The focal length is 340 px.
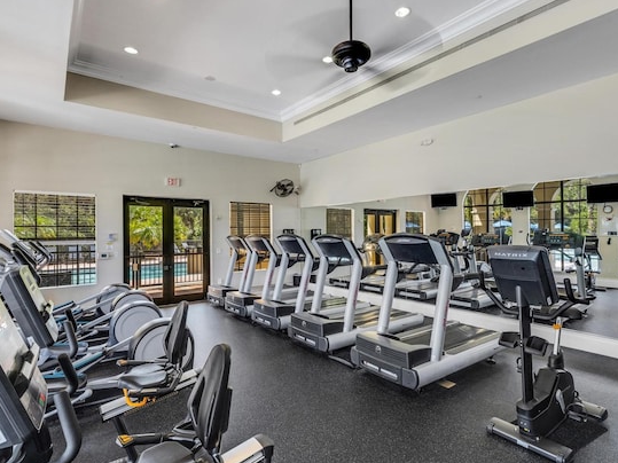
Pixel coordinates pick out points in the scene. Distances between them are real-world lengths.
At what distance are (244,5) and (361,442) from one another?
4.31 metres

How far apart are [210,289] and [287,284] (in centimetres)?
233

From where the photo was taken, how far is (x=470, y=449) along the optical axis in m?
2.41

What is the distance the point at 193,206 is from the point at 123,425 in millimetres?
5886

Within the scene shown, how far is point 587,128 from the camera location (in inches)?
176

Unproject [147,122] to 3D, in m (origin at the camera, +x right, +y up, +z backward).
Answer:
(-2.75, 1.86, -5.86)

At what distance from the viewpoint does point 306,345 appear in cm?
463

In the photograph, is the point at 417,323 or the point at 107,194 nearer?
the point at 417,323

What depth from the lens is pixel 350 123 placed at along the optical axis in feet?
19.8

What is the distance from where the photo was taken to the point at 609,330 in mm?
4314

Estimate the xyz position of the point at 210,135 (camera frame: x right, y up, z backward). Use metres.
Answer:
(-1.91, 1.86, -6.68)

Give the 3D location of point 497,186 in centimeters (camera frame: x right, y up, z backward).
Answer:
(301, 72, -547)

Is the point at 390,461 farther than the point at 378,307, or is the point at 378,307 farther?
the point at 378,307

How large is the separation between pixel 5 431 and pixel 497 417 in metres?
3.17

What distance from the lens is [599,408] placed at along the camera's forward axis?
9.10 feet

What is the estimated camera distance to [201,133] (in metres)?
6.53

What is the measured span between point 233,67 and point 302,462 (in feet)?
16.3

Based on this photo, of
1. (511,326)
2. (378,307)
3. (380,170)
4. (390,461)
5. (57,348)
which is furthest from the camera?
(380,170)

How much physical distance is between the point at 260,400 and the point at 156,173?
5.71 meters

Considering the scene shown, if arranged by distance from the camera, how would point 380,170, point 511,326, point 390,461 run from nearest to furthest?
point 390,461 → point 511,326 → point 380,170

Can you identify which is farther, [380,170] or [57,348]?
[380,170]

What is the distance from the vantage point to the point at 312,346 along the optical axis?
4.35 metres

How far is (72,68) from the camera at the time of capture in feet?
16.3
